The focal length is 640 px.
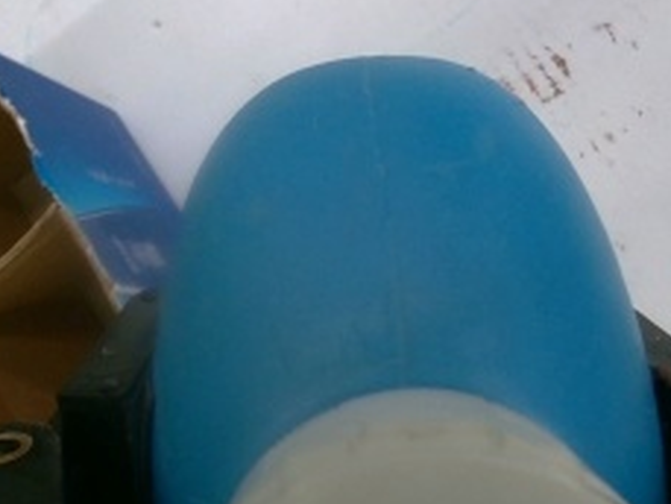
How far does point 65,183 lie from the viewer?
293 mm

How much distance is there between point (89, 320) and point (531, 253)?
0.405m

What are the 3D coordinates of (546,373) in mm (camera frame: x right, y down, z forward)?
(23, 14, 71)

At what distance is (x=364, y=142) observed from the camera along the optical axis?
3.29 inches

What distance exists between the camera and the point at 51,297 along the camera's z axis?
376mm

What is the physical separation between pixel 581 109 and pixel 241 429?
0.389 meters

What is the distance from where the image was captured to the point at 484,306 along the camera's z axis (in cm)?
7.3

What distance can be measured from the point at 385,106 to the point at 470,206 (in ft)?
0.063

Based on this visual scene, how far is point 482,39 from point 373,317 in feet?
1.244

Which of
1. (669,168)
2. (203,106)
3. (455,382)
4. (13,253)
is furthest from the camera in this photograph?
(203,106)

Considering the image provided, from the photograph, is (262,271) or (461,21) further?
(461,21)

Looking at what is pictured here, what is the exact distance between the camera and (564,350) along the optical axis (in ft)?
0.241

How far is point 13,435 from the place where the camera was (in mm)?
69

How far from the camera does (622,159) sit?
0.403 meters

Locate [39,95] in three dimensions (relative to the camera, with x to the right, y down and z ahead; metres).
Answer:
(-0.154, -0.082, 0.328)

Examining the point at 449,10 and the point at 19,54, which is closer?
the point at 449,10

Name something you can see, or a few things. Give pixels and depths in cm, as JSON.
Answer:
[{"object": "bottle", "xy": [397, 294], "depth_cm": 7.2}]

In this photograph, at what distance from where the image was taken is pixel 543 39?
0.407 meters
